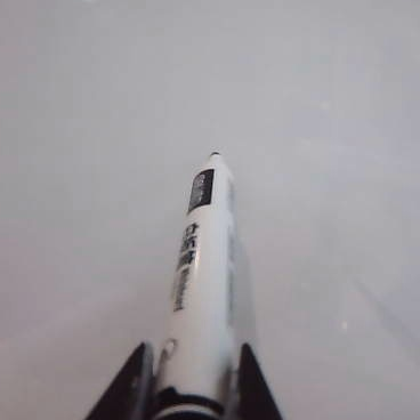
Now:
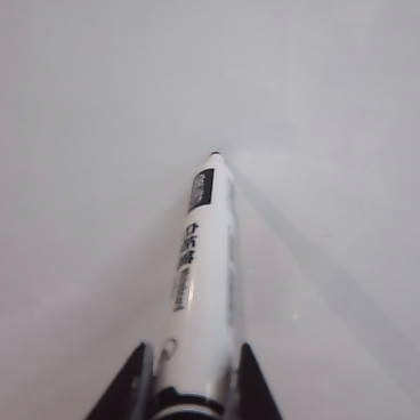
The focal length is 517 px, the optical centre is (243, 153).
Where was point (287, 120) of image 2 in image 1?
[387, 174]
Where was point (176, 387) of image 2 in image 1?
on the gripper
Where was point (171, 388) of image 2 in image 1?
on the gripper
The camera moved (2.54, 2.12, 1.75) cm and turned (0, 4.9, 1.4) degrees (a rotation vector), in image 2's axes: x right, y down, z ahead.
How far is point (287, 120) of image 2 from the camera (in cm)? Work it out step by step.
Match in image 1: (387, 174)
Lens distortion: small
With the camera's turn undone = (387, 174) rotated by (0, -4.9, -1.4) degrees = (341, 171)
Shift in x = 341 - 287 = 54 px
Pixels from centre = 341 - 243 = 98 px
Depth = (focal length * move right - pixels from centre * move ahead) / shift = (517 * 2.54 - 98 * 1.75) / 54 = (1313.18 - 171.5) / 54 = 1141.68 / 54 = 21.1 cm
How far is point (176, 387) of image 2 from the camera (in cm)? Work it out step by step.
Match in image 1: it moves with the camera, so can't triangulate
Depth by eye: about 8.8 cm
